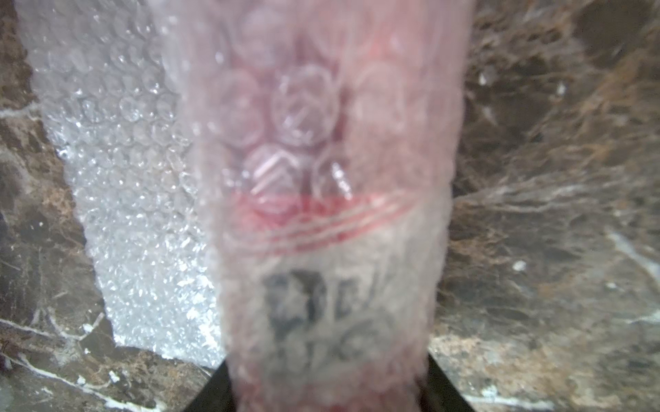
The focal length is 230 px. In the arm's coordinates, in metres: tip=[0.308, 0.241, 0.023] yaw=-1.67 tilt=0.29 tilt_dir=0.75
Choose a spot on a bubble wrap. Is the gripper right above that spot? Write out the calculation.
Bubble wrap: at (104, 89)
Going straight down, the gripper lands at: (336, 311)
Gap right in the picture: about -0.107 m
Gap up in the picture: about 0.093 m
Picture right, in the arm's axes = (cos(yaw), sin(yaw)) = (cos(-1.67), sin(-1.67)) = (-0.099, -0.995)
Picture up, in the arm's axes = (-sin(yaw), cos(yaw)) = (0.995, -0.099)
Move = gap right * picture right + gap up * picture up = -0.107 * (-0.099, -0.995) + 0.093 * (0.995, -0.099) = (0.103, 0.097) m
Goal = tip + move = (0.308, 0.241) + (0.103, 0.097) = (0.411, 0.338) m
Length of the move = sqrt(0.103^2 + 0.097^2) = 0.141 m
Lined up (within 0.02 m)? 0.141 >= 0.02, so no
